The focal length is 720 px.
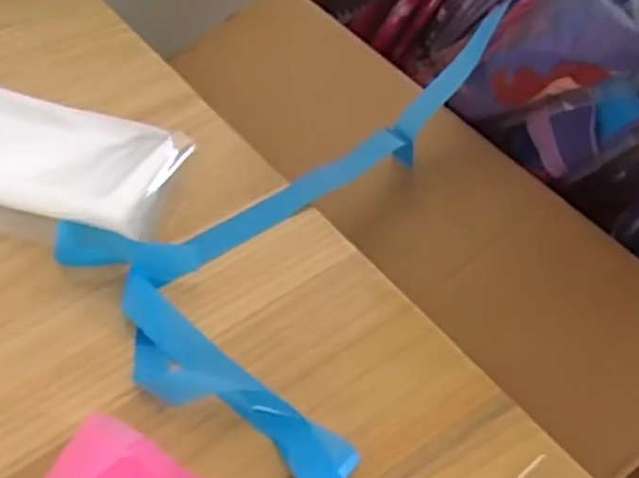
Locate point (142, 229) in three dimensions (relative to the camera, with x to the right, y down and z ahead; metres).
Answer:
(-0.128, -0.007, 0.515)

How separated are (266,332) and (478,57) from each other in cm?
30.2

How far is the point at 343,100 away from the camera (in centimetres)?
79.4

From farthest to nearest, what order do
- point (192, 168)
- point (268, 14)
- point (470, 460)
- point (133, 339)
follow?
point (268, 14) → point (192, 168) → point (133, 339) → point (470, 460)

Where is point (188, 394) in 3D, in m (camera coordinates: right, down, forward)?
(-0.085, 0.100, 0.455)

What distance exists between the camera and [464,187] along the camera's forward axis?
63.4 centimetres

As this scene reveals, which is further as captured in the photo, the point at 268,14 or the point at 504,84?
the point at 268,14

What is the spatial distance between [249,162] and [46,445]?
280mm

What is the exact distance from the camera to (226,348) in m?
0.485

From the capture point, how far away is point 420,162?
65.7 cm

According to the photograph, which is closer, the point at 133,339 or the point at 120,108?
the point at 133,339

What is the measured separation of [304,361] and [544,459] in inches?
6.36

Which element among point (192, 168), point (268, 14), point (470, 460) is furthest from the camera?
point (268, 14)

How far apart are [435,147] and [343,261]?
0.606 feet

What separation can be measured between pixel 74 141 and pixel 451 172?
321 millimetres

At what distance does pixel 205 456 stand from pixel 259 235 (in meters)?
0.185

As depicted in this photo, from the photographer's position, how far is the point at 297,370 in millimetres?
474

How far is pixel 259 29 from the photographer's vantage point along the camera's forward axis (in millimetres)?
802

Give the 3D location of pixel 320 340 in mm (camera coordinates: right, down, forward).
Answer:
(1, 70, 488)

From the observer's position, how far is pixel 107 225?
0.506 m

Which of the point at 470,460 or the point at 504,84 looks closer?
the point at 470,460

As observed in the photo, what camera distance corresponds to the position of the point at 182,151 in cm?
55.8

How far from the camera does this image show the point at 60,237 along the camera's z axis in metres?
0.510
